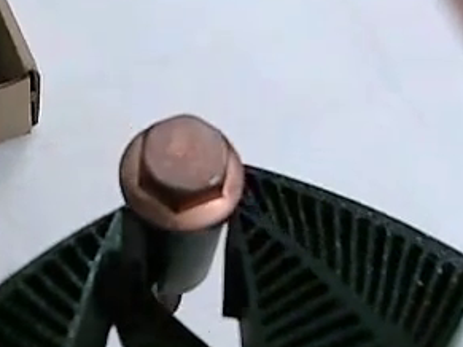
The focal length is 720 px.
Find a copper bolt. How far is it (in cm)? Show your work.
Location: (180, 169)
Opposite edges: (139, 134), (225, 219)
Size in pixels = sqrt((225 - 139)^2 + (219 - 134)^2) = 121 px
Actual size: about 2.0 cm
Distance = focal length * actual size / size in pixels = 720 * 2.0 / 121 = 11.9 cm
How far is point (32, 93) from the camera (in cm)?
27.1
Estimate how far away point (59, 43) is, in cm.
31.8
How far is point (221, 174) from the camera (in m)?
0.119
